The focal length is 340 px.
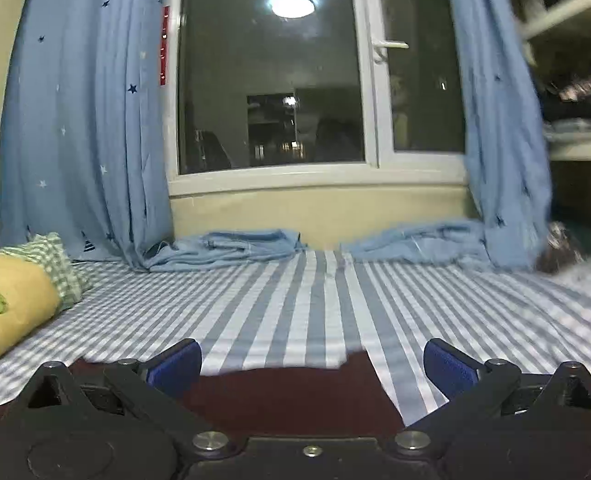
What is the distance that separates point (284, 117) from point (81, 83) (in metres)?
0.865

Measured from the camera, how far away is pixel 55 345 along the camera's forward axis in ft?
1.843

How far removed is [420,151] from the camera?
4.270 feet

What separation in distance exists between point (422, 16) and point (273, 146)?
0.894 meters

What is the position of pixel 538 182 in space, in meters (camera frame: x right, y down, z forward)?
(0.748, -0.189, 0.867)

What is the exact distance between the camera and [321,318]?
26.57 inches

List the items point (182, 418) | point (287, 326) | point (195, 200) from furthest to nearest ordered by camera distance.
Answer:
1. point (195, 200)
2. point (287, 326)
3. point (182, 418)

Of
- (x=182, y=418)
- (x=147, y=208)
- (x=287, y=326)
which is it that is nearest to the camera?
(x=182, y=418)

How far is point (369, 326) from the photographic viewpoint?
614mm

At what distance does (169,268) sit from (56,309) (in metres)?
0.438

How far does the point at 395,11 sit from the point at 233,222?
113.9cm

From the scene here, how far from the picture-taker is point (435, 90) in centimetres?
125.5

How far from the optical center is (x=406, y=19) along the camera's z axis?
121.1cm

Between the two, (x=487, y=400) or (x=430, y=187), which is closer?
(x=487, y=400)

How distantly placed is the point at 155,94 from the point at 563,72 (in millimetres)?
1528

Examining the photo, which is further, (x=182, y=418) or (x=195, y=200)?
(x=195, y=200)

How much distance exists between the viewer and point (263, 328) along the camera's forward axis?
64.1 centimetres

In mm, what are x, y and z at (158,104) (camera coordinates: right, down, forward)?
(-509, -502, 1134)

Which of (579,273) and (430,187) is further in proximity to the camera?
(430,187)

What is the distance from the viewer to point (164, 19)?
3.736 feet

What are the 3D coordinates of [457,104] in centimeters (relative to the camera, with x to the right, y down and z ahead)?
(66.8, -57.8, 125.5)

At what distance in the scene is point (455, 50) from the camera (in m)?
1.219

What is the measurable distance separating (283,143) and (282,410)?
3.758 feet
